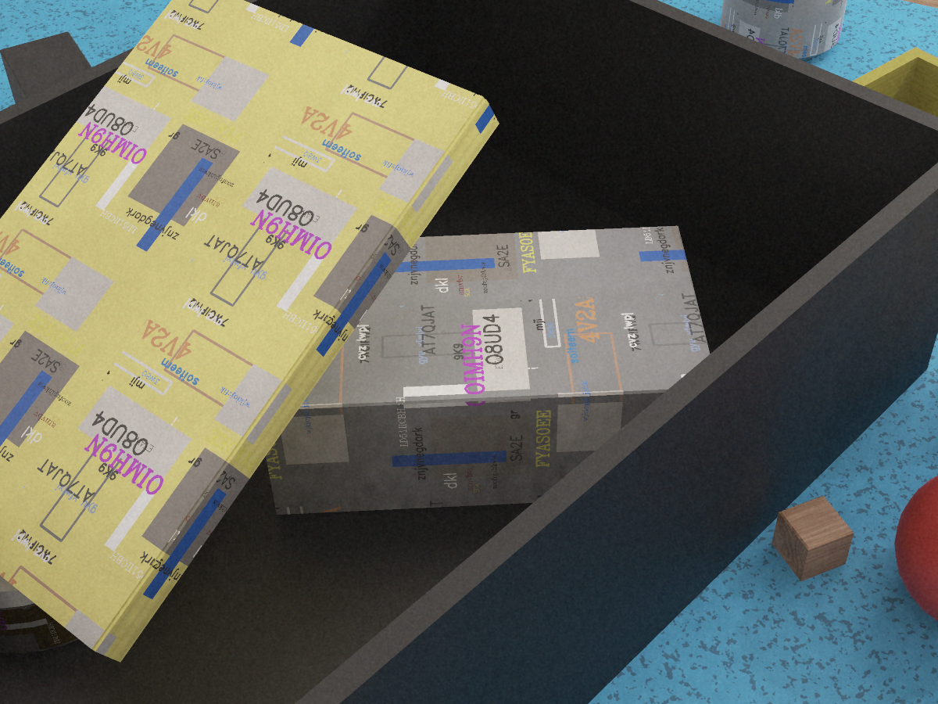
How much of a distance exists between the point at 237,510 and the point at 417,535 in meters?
0.07

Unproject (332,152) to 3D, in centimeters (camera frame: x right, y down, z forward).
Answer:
(-4.7, -7.0, 47.0)

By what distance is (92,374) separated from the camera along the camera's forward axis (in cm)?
46.2

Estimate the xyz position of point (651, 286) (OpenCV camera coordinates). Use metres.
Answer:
(0.073, -0.026, 0.538)

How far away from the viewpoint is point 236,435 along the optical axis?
43.2 centimetres

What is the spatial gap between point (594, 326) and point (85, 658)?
0.738 feet

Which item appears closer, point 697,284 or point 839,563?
point 839,563

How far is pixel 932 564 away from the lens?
46.5 centimetres

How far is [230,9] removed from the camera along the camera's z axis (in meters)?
0.52

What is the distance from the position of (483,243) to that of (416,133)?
0.10 meters

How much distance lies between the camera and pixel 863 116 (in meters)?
0.53

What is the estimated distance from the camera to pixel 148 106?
1.670 feet

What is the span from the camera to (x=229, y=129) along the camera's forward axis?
49.1 centimetres

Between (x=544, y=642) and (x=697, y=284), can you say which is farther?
(x=697, y=284)

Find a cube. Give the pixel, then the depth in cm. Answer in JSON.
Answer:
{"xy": [812, 538], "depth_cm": 49.9}

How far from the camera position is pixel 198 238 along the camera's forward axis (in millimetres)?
473

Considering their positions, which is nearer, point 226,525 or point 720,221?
point 226,525

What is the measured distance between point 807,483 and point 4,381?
308 mm
